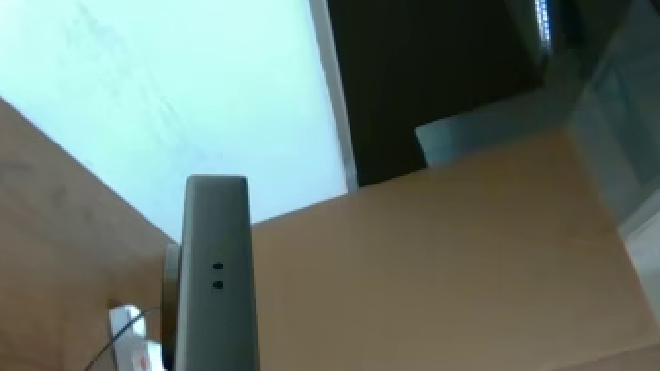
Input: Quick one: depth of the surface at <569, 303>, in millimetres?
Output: 1091
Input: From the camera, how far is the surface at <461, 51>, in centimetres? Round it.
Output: 115
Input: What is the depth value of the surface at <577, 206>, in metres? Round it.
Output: 1.14
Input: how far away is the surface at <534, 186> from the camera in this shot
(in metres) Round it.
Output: 1.16
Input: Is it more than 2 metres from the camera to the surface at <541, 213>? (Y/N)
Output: N.
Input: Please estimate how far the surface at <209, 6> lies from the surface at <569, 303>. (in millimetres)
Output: 763
